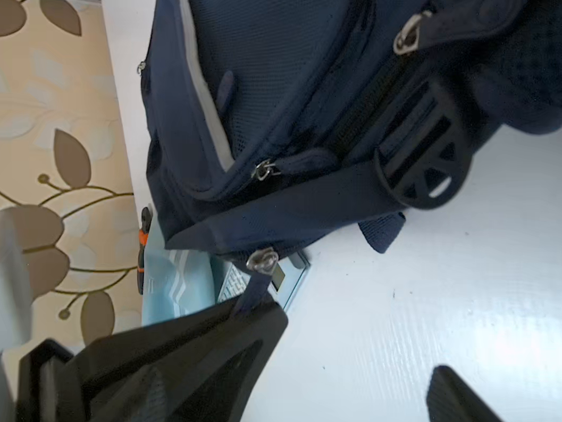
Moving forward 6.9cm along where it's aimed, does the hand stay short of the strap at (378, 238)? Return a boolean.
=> True
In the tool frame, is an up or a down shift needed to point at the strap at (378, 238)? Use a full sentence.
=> In the end effector's frame, the vertical direction toward the strap at (378, 238) is down.
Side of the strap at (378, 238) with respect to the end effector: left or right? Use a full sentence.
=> The strap at (378, 238) is positioned to the gripper's right.
